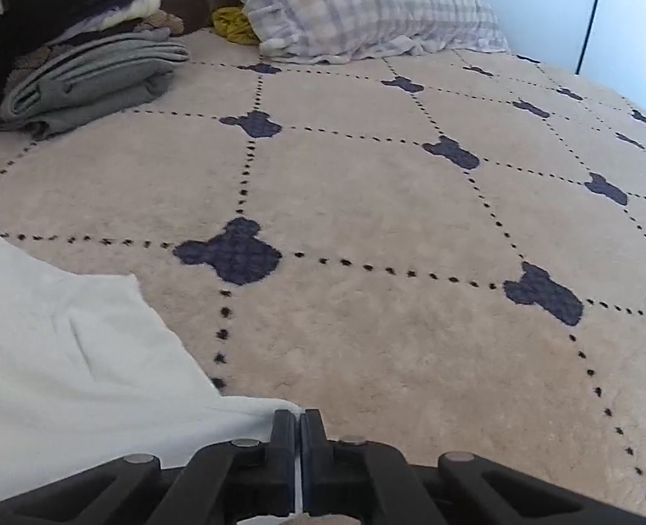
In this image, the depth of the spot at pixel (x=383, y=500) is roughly 7.1 cm.
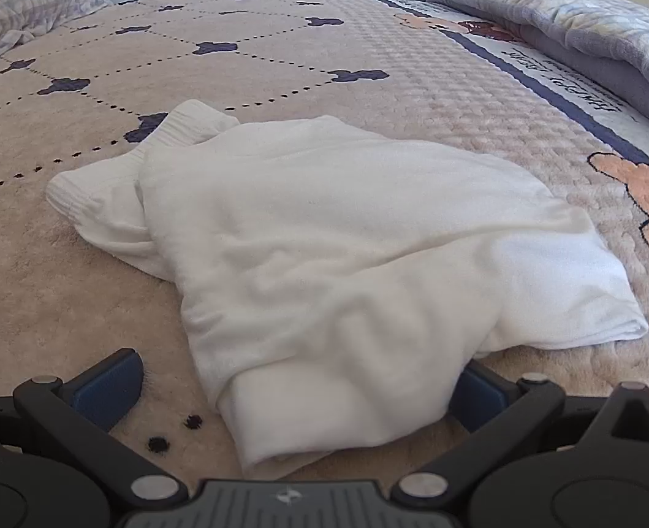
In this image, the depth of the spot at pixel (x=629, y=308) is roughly 15.5 cm.
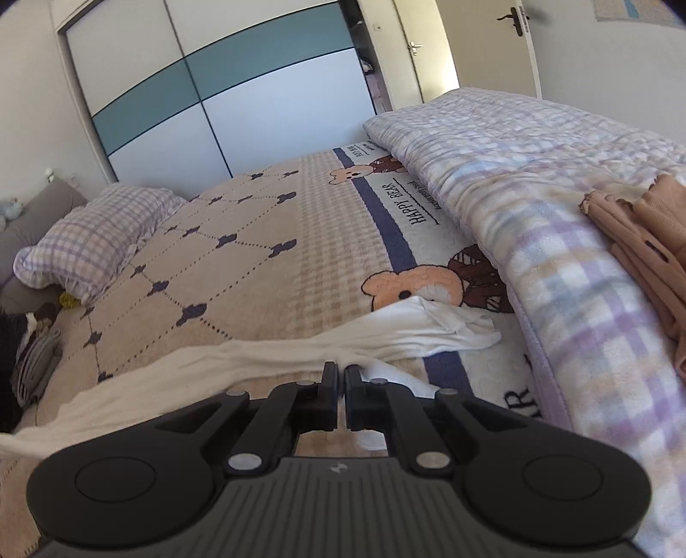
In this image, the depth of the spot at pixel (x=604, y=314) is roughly 15.8 cm.
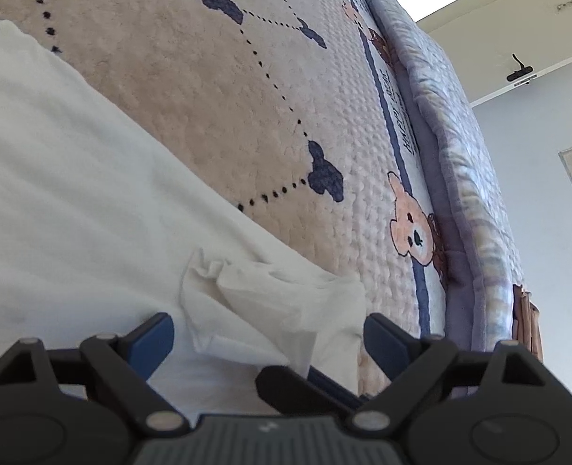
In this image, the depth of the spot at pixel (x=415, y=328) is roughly 38.4 cm.
